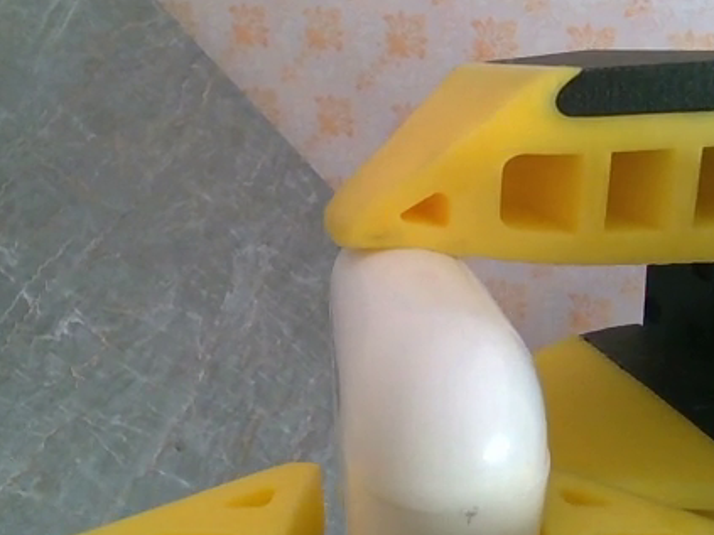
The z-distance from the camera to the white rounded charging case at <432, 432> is 63 millimeters.
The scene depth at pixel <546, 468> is 68 millimeters.
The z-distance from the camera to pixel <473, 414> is 64 millimeters.
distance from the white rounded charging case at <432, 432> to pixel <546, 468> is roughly 14 millimeters
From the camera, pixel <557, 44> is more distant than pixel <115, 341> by 184 millimeters.
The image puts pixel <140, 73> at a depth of 626 millimeters.
